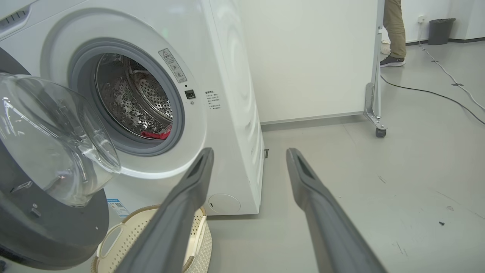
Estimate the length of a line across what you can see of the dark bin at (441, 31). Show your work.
Real span ≈ 26.8 cm
Opposite edges: (441, 19), (441, 44)
Span in the image = 44 - 19 = 25 px
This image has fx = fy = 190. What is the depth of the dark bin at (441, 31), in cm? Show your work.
Distance from the camera = focal length · real span / span in the image = 190 · 26.8 / 25 = 203.7 cm
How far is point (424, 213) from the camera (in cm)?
54.3
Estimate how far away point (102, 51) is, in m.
0.425
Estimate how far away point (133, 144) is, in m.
0.586
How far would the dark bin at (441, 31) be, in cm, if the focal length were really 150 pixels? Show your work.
Distance from the camera = focal length · real span / span in the image = 150 · 26.8 / 25 = 160.8 cm
